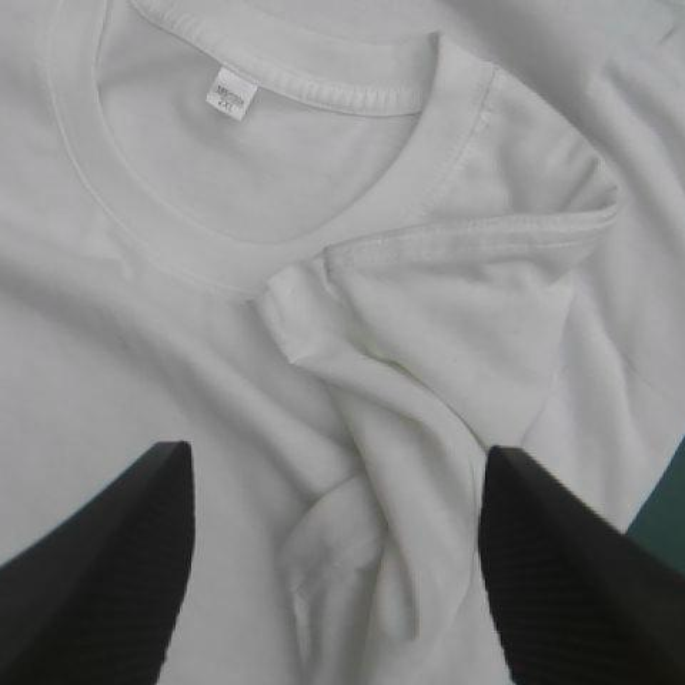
1. Which way should I jog the tool to line it up with the T-shirt seen at 159,328, left or right? Reply in plain English.
It's left for the T-shirt seen at 159,328.
2. How far should the end effector advance along its axis to be level with the T-shirt seen at 159,328? Reply in plain English.
I'd say 0.16 meters.
3. What is the lateral distance, with direction, from the gripper tips to the folded sleeve seen at 445,300? Reply in plain English.
Something like 0.04 meters right.
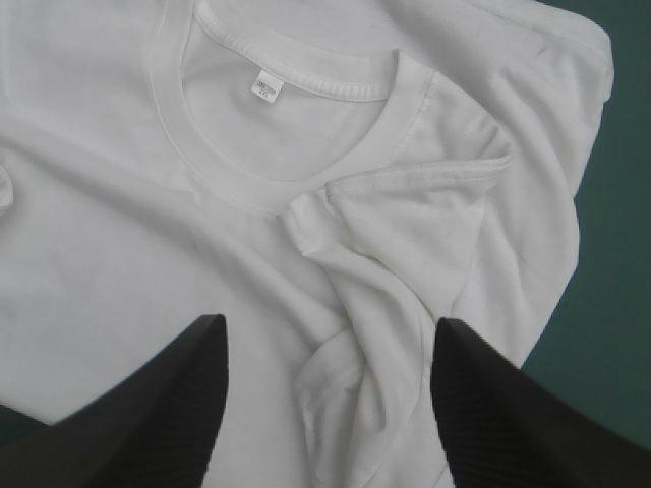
4. Which way should I jog the tool to line it up with the small label, left or right? Reply in plain English.
It's left for the small label.
5. How far should the end effector advance along its axis to be level with the sleeve? Reply in plain English.
I'd say 0.16 meters.
6. What is the lateral distance, with direction, from the gripper tips to the sleeve? Reply in plain English.
Something like 0.05 meters right.
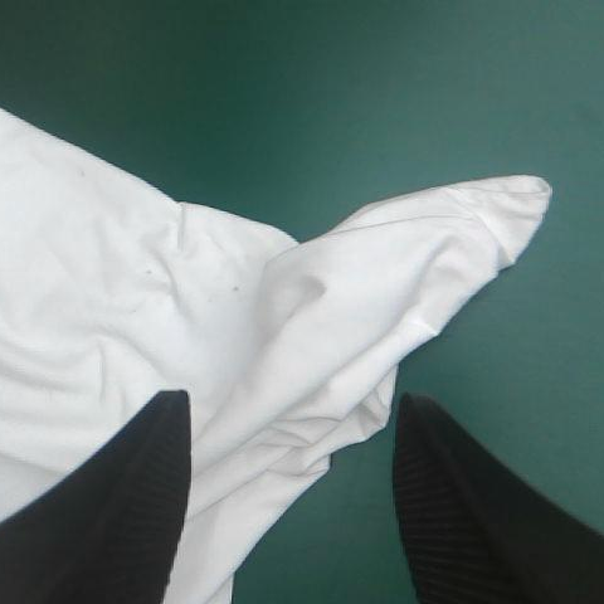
7. Which way should I jog the tool to line it up with the T-shirt seen at 47,277, left or right? Reply in plain English.
It's left for the T-shirt seen at 47,277.
8. How far should the end effector advance along its axis to be level with the T-shirt seen at 47,277? Reply in plain English.
I'd say 0.25 meters.
